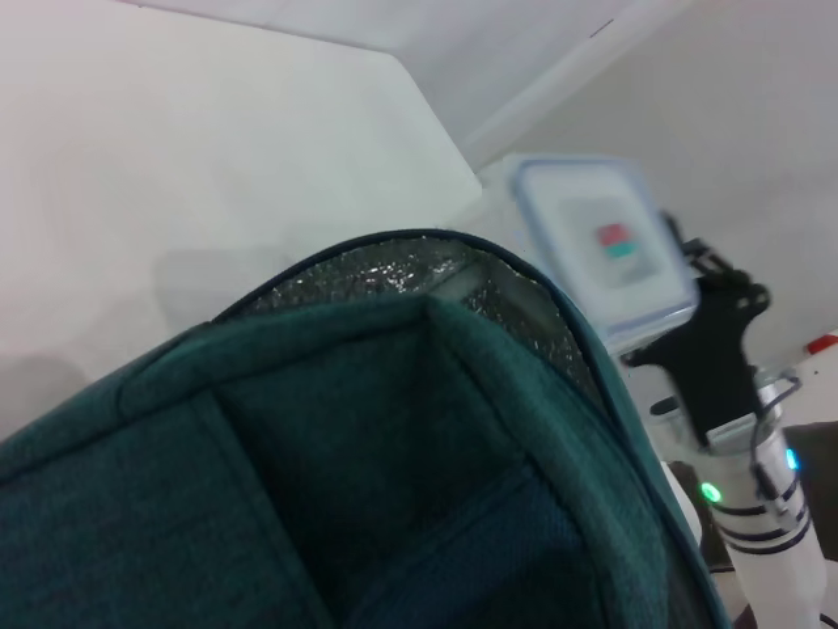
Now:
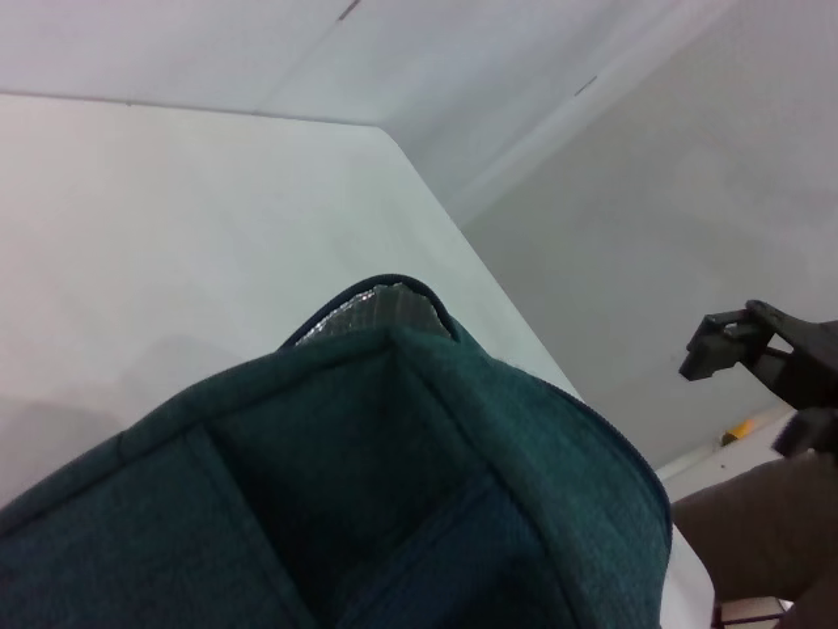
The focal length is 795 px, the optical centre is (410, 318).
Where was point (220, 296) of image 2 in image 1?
[223, 205]
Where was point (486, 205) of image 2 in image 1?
[495, 149]
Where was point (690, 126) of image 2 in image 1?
[707, 75]
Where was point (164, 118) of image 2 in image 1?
[170, 23]
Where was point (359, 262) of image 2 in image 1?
[365, 186]
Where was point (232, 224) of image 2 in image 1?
[237, 136]
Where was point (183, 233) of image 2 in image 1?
[188, 140]
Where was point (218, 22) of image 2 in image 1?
out of view
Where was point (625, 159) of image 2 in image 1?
[638, 107]
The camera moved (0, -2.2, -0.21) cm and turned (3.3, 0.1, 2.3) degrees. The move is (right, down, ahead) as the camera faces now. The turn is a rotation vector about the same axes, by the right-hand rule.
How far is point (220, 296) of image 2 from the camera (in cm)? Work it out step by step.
In image 1: (223, 205)
Lens distortion: small
With the camera's turn undone = (223, 205) rotated by (-3.3, -0.1, -2.3) degrees = (219, 259)
Shift in y = 259 - 296 = -37 px
Pixels from centre = 259 - 318 = -59 px
Depth = (focal length · move down - pixels from centre · move ahead) / shift = (795 · (-2.2) - (-59) · (-0.21)) / (-37) = (-1749 - 12.39) / (-37) = -1761.39 / (-37) = 47.6 cm
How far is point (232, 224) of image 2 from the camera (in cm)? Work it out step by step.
In image 1: (237, 136)
Lens distortion: small
With the camera's turn undone = (237, 136) rotated by (-3.3, -0.1, -2.3) degrees = (231, 191)
Shift in y = 191 - 224 = -33 px
Pixels from centre = 191 - 318 = -127 px
Depth = (focal length · move down - pixels from centre · move ahead) / shift = (795 · (-2.2) - (-127) · (-0.21)) / (-33) = (-1749 - 26.67) / (-33) = -1775.67 / (-33) = 53.8 cm
